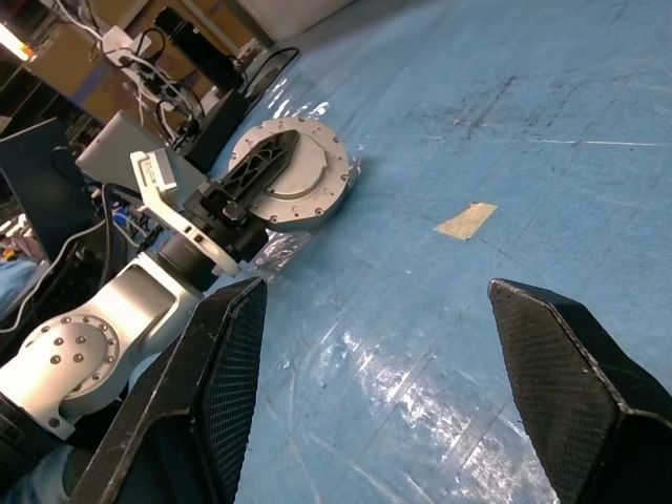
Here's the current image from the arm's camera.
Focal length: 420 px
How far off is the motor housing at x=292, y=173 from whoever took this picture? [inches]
12 inches

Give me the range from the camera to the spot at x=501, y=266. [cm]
19 centimetres

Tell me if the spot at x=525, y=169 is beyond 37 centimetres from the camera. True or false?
false

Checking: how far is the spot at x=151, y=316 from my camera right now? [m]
0.27 metres

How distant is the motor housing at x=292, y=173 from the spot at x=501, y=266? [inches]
7 inches

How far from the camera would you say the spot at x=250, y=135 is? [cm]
34 centimetres

